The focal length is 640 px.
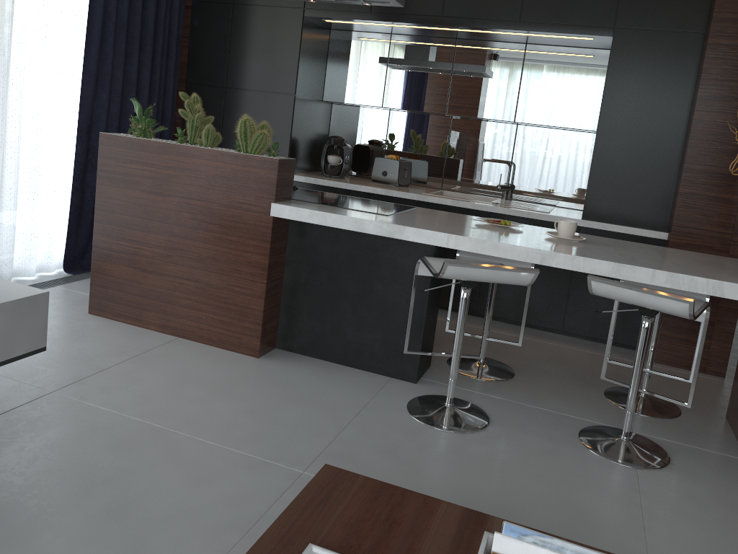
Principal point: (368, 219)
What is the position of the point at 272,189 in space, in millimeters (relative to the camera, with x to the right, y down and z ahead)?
(-450, -143, 2953)

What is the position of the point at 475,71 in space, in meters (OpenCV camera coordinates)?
(0.76, -1.07, 4.56)

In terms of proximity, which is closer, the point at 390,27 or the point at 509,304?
the point at 509,304

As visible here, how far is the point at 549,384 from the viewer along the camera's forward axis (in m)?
3.20

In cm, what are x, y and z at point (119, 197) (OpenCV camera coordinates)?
(-128, -12, 325)

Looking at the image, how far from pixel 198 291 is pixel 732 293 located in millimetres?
2319

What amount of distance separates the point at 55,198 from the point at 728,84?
4001mm

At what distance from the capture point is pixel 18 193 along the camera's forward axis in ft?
12.3

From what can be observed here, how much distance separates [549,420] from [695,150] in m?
1.83

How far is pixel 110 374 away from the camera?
268 centimetres

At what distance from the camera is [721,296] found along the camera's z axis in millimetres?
2336

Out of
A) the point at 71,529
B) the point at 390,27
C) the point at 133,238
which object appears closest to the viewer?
the point at 71,529

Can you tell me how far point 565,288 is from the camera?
4025 millimetres

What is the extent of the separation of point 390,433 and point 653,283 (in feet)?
3.79

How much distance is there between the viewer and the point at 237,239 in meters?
3.04

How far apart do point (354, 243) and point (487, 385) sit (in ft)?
3.09

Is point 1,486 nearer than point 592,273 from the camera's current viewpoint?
Yes

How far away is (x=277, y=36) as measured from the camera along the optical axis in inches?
178

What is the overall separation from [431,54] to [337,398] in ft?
9.26

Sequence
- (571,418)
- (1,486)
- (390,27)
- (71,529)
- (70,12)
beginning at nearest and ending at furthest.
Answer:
(71,529) < (1,486) < (571,418) < (70,12) < (390,27)

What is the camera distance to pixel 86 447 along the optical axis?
210 centimetres

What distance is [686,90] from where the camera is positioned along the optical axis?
369 centimetres

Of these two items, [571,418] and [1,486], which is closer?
[1,486]
